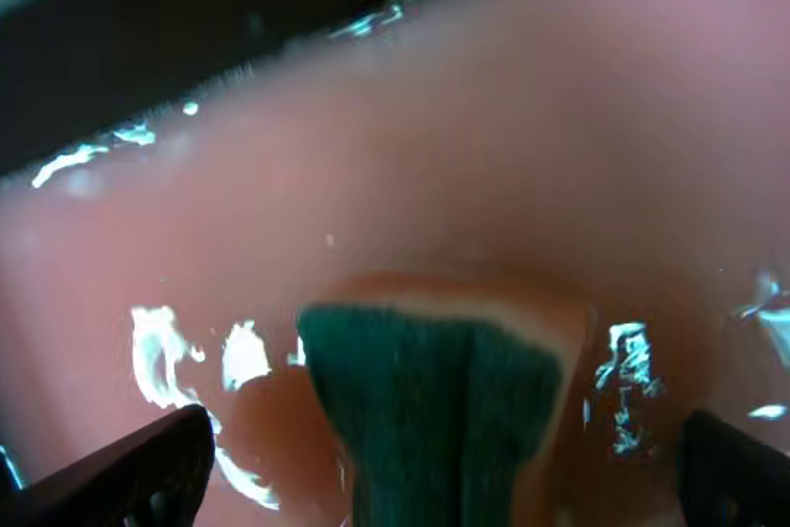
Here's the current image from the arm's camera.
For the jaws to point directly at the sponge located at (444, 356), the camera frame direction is up.
